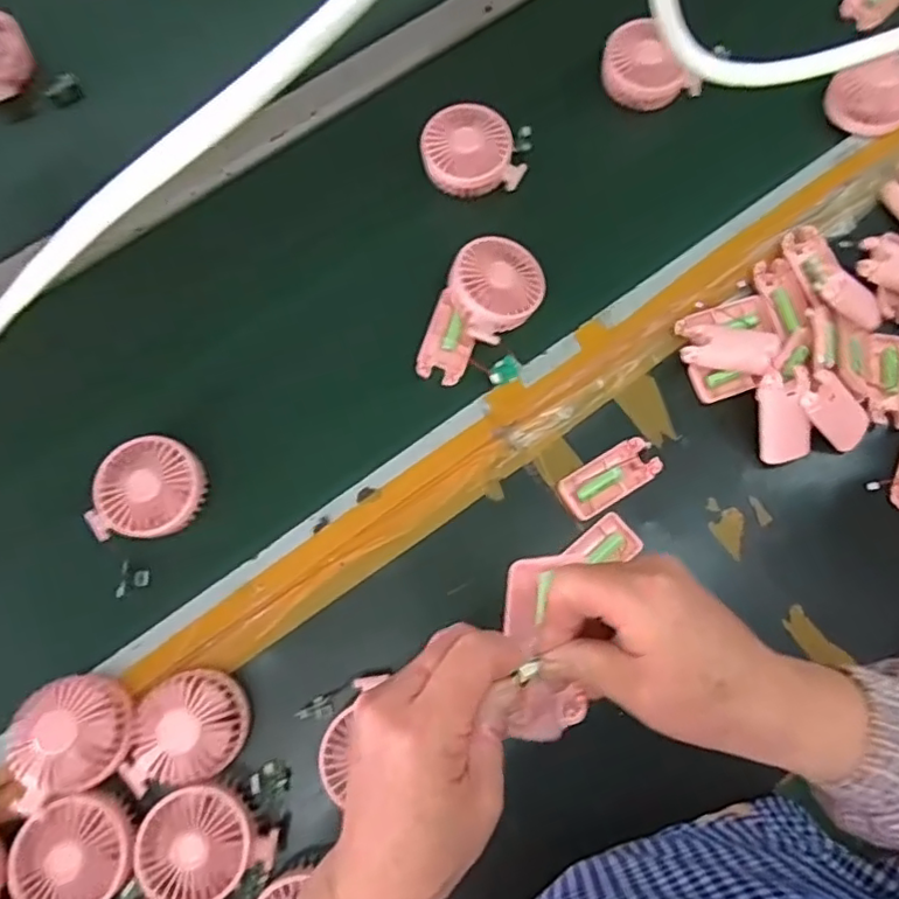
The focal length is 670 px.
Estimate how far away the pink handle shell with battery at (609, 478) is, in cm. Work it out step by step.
Endpoints: (563, 503), (651, 445)
Actual span: about 10.2 cm
Span in the image = sqrt((651 - 563)^2 + (503 - 445)^2) = 105 px
Distance = focal length * actual span / span in the image = 670 * 10.2 / 105 = 65.1 cm
